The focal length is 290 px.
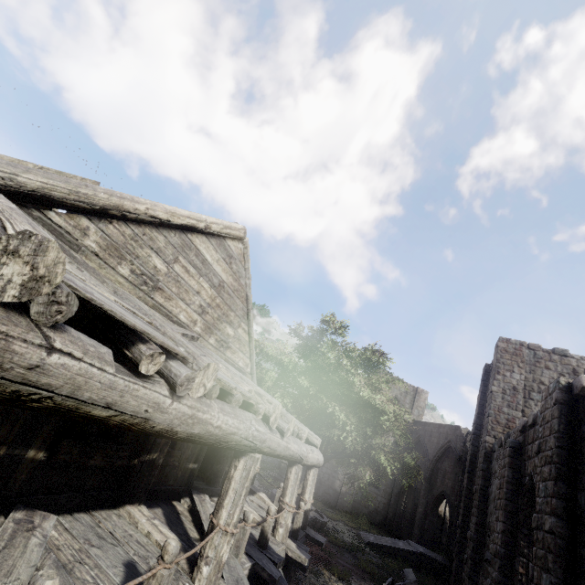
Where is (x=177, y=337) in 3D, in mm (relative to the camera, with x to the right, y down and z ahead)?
(-1488, 587, 3793)

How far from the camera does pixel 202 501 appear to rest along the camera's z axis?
6781 millimetres

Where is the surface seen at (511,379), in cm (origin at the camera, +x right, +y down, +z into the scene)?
(1179, 470, 1576)

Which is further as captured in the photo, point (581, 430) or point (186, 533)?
point (581, 430)

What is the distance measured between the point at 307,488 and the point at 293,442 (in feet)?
12.9

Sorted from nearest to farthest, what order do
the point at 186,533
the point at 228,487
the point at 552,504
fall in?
the point at 228,487 → the point at 186,533 → the point at 552,504

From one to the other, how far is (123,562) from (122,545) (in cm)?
38

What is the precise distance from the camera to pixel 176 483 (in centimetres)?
689

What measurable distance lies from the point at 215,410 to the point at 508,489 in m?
11.3

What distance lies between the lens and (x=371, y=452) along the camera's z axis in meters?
16.5

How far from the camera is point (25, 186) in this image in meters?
3.51

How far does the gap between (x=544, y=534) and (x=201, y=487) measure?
26.0 feet

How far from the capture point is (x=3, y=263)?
1.62 meters

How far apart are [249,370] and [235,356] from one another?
3.58 ft

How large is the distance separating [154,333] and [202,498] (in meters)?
5.83

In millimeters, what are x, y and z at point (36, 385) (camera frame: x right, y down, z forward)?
(-1621, 587, 1850)

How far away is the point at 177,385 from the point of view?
9.81 ft

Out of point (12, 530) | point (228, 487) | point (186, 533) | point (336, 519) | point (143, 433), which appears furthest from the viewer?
point (336, 519)

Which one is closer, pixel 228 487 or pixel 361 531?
pixel 228 487

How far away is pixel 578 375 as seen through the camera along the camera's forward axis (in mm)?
15156

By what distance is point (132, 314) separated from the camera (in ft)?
11.2

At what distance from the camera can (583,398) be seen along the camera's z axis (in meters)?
6.46

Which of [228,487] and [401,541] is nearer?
[228,487]
